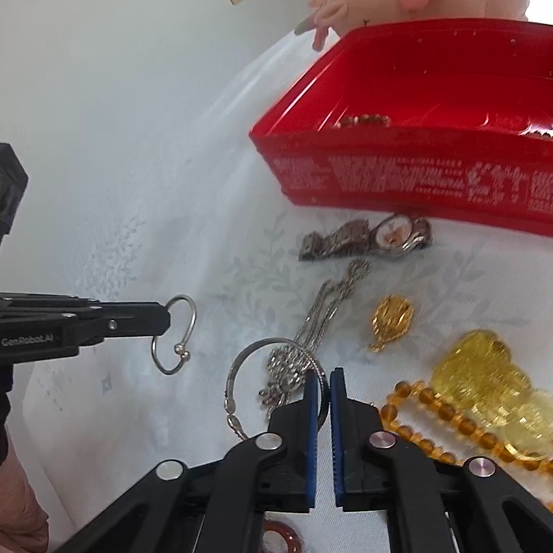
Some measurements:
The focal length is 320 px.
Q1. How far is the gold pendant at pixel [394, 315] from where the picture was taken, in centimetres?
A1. 16.3 centimetres

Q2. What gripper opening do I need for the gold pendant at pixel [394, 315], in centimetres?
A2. 2.0 centimetres

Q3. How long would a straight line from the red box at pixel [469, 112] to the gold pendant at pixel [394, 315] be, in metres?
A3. 0.206 metres

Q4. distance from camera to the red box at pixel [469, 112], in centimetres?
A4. 22.8 centimetres

